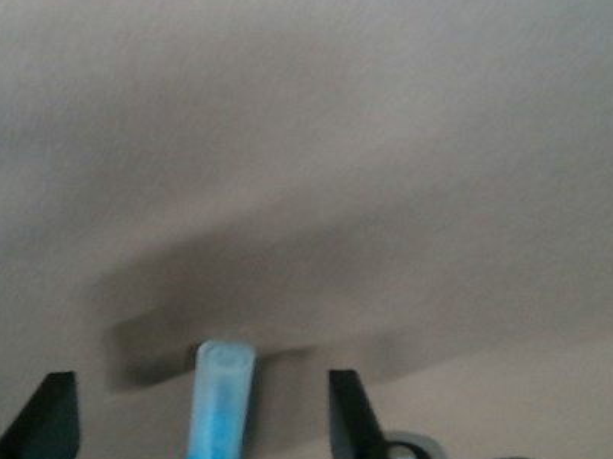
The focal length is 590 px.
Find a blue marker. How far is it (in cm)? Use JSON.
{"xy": [223, 383], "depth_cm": 16.5}
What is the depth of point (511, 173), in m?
0.154
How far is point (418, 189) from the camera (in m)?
0.154
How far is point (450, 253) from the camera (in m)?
0.160
